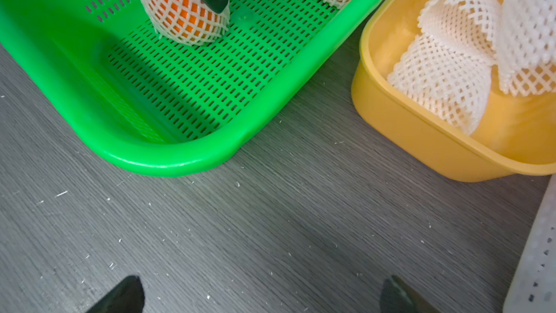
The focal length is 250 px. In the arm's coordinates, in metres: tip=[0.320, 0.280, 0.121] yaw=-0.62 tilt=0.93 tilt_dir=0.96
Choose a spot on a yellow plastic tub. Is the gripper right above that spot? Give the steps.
Yellow plastic tub: at (531, 137)
Spot straight below the gripper: (269, 283)
Gap right in the picture ≈ 0.212 m
Gap up in the picture ≈ 0.099 m
Picture right, in the arm's axes = (cos(yaw), sin(yaw)) = (cos(-0.62), sin(-0.62)) = (0.814, -0.581)
Picture up, in the arm's axes = (-sin(yaw), cos(yaw)) = (0.581, 0.814)
Move = gap right × picture right + gap up × picture up = 0.212 × (0.814, -0.581) + 0.099 × (0.581, 0.814) = (0.230, -0.043) m
Goal = tip + move = (0.320, 0.280) + (0.230, -0.043) = (0.550, 0.237) m
Length of the move = √(0.230² + (-0.043)²) = 0.234 m
Lined up (within 0.02 m)? 0.234 ≥ 0.02, so no
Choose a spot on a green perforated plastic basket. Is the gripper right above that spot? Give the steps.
Green perforated plastic basket: at (164, 105)
Spot straight below the gripper: (269, 283)
Gap right in the picture ≈ -0.105 m
Gap up in the picture ≈ 0.145 m
Picture right, in the arm's axes = (cos(yaw), sin(yaw)) = (cos(-0.62), sin(-0.62)) = (0.814, -0.581)
Picture up, in the arm's axes = (-sin(yaw), cos(yaw)) = (0.581, 0.814)
Move = gap right × picture right + gap up × picture up = -0.105 × (0.814, -0.581) + 0.145 × (0.581, 0.814) = (-0.001, 0.179) m
Goal = tip + move = (0.320, 0.280) + (-0.001, 0.179) = (0.319, 0.459) m
Length of the move = √((-0.001)² + 0.179²) = 0.179 m
Lined up (within 0.02 m)? 0.179 ≥ 0.02, so no
